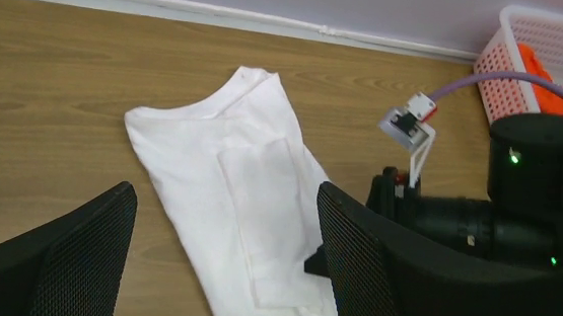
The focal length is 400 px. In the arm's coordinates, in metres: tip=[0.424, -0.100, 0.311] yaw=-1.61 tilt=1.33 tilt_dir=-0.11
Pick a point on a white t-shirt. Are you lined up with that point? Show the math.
White t-shirt: at (234, 174)
Where the gripper would land if lowered vertically: (156, 279)
Error right in the image ≈ 0.079 m
Error up in the image ≈ 0.120 m
Image right, in the arm's axes = (cos(yaw), sin(yaw)) = (cos(-1.61), sin(-1.61)) = (-0.039, -0.999)
Image up, in the arm's axes = (-sin(yaw), cos(yaw)) = (0.999, -0.039)
Move = error right × image right + error up × image up = 0.079 × (-0.039, -0.999) + 0.120 × (0.999, -0.039) = (0.117, -0.084) m
Target = tip + move = (0.424, -0.100) + (0.117, -0.084) = (0.541, -0.184) m
Length of the move = √(0.117² + (-0.084)²) = 0.144 m
Lined up (within 0.02 m)? 0.144 ≥ 0.02, so no
